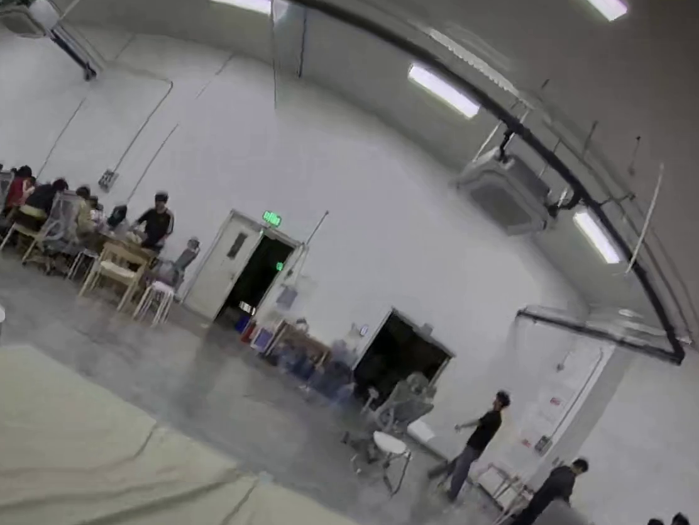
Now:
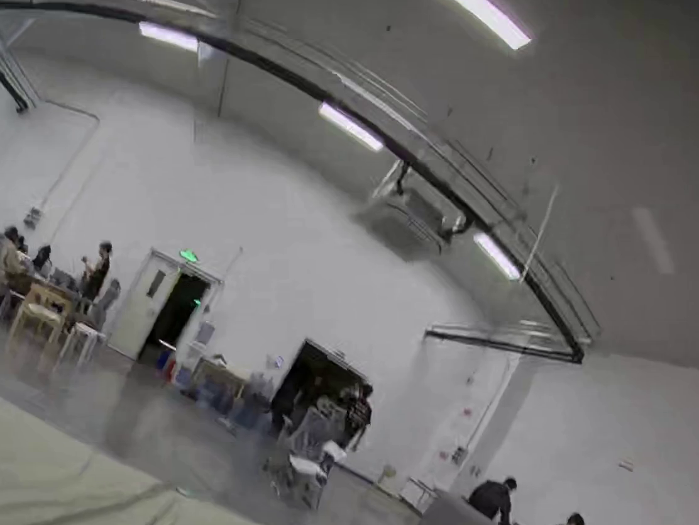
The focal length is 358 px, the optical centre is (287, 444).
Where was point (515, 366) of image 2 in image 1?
[607, 358]
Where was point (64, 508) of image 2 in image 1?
[107, 503]
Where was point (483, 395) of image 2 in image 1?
[573, 385]
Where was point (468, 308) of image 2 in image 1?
[564, 291]
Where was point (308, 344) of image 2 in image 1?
[394, 315]
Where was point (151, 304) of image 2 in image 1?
[231, 265]
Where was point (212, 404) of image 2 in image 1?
[292, 370]
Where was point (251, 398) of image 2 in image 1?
[333, 367]
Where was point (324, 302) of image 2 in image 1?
[413, 272]
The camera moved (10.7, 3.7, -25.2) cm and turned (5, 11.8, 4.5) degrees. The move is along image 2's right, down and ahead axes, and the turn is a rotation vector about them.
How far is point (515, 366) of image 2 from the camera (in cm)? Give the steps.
In image 1: (607, 358)
Lens distortion: too large to triangulate
Estimated depth ≈ 697.0 cm
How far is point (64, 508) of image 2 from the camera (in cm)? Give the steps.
In image 1: (107, 503)
Lens distortion: too large to triangulate
Estimated depth ≈ 80.6 cm
